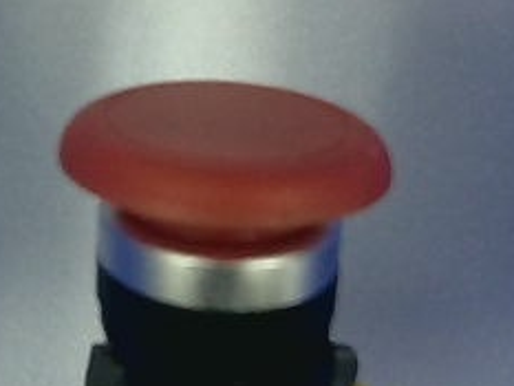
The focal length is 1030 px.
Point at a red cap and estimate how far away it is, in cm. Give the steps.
Position in the image: (239, 168)
Opposite edges: (65, 168), (389, 168)
Apparent span = 389 - 65 = 324 px
Real span ≈ 4.0 cm
Depth = focal length · real span / apparent span = 1030 · 4.0 / 324 = 12.7 cm
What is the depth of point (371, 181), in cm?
12.4
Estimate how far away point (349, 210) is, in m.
0.12
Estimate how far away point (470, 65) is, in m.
0.19
